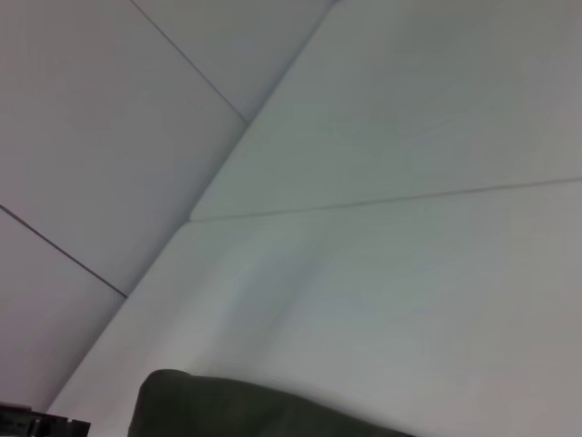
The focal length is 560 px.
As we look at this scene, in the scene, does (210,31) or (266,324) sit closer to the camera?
(266,324)

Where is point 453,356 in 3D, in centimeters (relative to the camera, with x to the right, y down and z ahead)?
(11.5, 9.7, 39.6)

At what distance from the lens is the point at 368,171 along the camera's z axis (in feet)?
2.15

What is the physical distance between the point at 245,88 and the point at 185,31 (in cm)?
15.1

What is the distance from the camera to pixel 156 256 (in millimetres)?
966

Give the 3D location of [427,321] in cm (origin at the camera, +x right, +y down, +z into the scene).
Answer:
(10.6, 8.0, 43.6)

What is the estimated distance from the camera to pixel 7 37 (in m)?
0.82

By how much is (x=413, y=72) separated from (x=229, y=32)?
0.45 metres

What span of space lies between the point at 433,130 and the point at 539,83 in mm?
117

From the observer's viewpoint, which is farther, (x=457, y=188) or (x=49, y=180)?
(x=49, y=180)

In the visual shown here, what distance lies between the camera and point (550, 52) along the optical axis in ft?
1.86

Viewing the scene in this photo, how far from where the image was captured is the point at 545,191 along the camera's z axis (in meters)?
0.45

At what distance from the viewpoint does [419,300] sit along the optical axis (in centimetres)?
45.7

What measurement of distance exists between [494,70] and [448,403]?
38.9 cm

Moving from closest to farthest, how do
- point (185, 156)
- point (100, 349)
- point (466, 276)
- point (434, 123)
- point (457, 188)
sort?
point (466, 276)
point (457, 188)
point (434, 123)
point (100, 349)
point (185, 156)

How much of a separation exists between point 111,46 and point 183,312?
463 millimetres

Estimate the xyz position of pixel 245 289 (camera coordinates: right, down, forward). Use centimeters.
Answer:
(-5.5, 8.5, 66.9)

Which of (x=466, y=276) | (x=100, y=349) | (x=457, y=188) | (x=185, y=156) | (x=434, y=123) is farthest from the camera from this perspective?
(x=185, y=156)

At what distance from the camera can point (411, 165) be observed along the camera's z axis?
60.0 centimetres

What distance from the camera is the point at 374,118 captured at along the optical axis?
0.73 meters

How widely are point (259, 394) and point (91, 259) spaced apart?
503mm

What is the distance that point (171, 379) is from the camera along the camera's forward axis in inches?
23.76

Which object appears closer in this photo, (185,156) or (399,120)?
(399,120)
